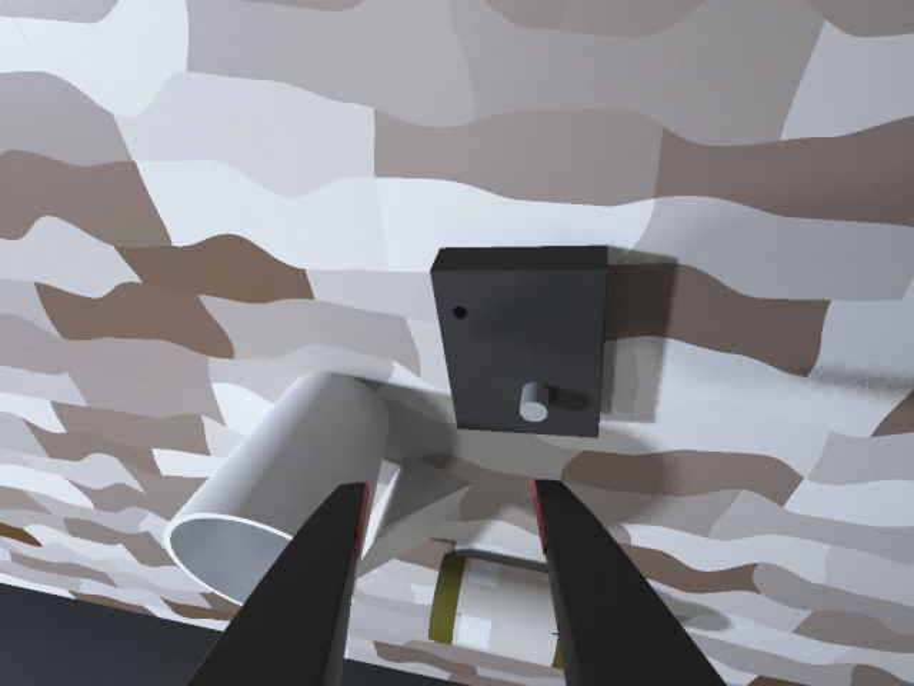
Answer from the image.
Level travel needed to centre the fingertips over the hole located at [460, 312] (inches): 0.5 inches
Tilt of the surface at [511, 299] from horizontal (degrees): 0°
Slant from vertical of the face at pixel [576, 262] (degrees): 0°
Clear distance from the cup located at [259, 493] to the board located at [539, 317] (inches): 1.6 inches
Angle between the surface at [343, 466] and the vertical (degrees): 7°
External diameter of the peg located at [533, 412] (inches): 0.5 inches
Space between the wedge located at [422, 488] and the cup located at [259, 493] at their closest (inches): 0.4 inches
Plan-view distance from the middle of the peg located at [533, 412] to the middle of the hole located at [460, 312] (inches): 2.0 inches
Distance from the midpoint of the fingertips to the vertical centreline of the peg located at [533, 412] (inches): 1.5 inches
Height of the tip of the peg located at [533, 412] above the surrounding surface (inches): 0.5 inches
